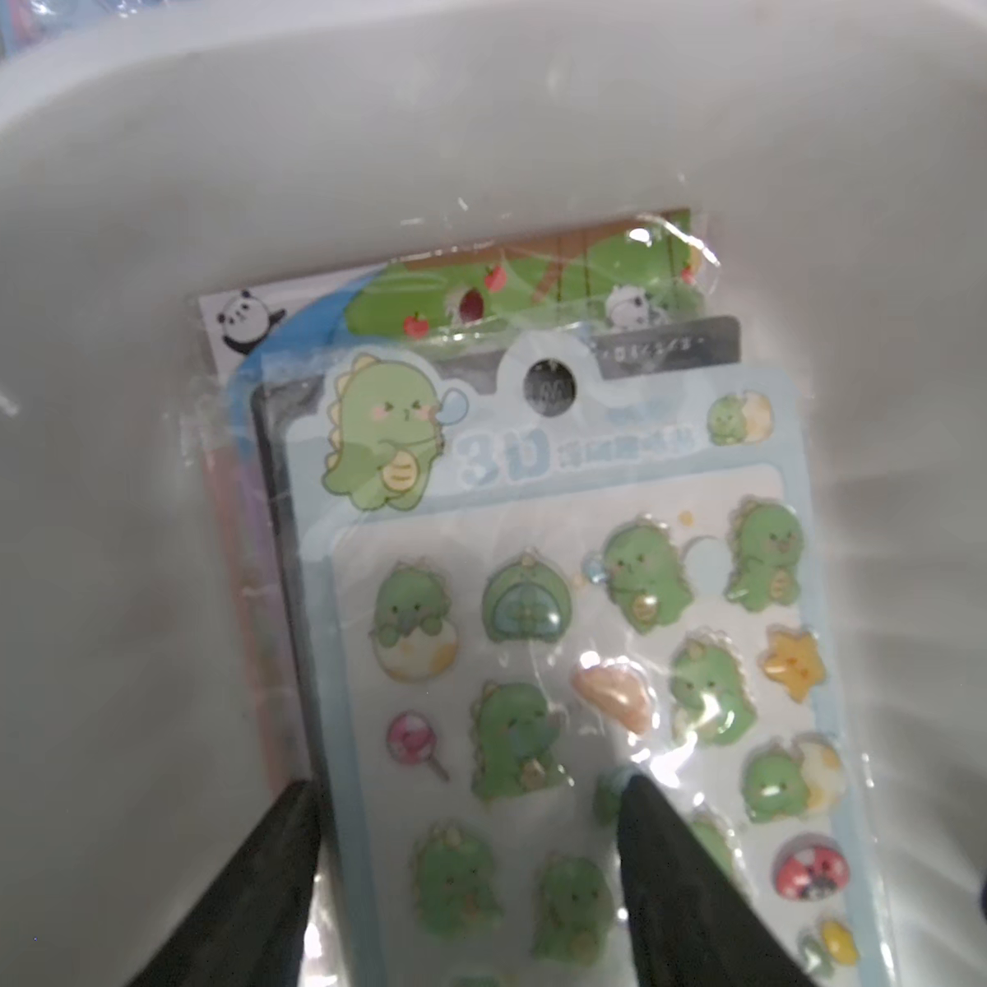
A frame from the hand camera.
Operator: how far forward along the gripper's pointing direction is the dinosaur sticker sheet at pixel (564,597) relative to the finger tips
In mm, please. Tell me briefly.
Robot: About 8 millimetres, forward only.
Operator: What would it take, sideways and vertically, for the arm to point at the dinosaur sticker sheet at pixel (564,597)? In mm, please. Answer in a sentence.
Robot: Move 15 millimetres to the right and 35 millimetres up to align with the dinosaur sticker sheet at pixel (564,597).
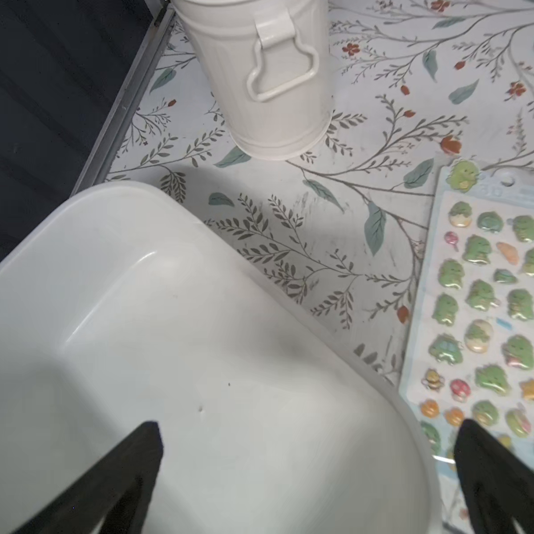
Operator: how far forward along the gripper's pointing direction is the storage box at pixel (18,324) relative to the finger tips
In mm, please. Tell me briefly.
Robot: About 90 millimetres, forward only.
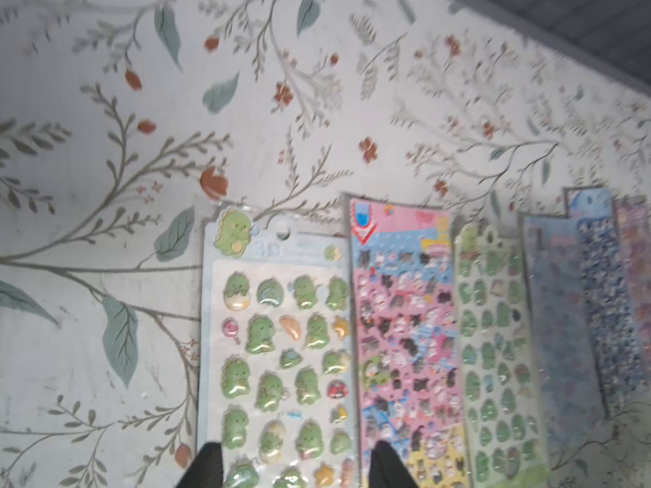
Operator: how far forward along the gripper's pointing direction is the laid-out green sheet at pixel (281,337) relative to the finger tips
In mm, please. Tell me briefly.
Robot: About 103 millimetres, forward only.
